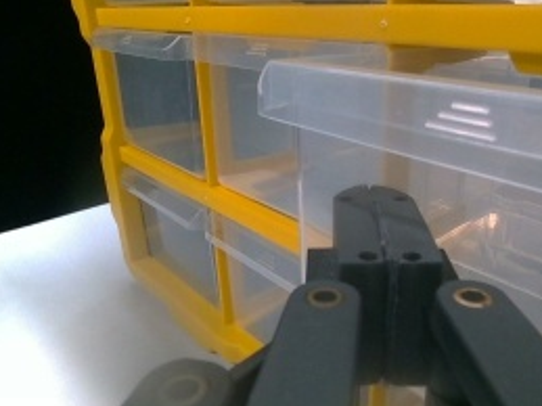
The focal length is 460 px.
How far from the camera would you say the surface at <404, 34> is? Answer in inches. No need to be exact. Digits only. 5
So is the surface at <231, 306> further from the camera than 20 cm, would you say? Yes
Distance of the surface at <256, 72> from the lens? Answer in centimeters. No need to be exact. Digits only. 21
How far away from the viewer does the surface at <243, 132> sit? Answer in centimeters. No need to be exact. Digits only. 23
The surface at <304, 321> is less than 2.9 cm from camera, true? No
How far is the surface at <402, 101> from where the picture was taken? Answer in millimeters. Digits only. 97
